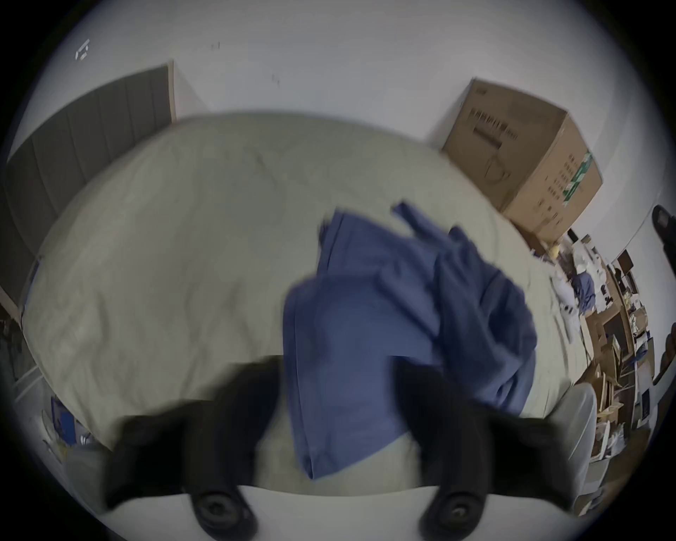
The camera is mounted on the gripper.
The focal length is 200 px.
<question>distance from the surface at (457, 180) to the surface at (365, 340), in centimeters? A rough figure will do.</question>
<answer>roughly 69 cm</answer>
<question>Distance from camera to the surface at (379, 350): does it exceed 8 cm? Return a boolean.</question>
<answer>true</answer>
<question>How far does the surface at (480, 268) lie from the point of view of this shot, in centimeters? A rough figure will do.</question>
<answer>roughly 26 cm</answer>
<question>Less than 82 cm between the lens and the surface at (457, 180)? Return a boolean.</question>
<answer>true</answer>
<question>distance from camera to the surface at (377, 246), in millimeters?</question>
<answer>roughly 270 mm</answer>
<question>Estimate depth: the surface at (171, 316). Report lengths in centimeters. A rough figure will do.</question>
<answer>roughly 16 cm</answer>
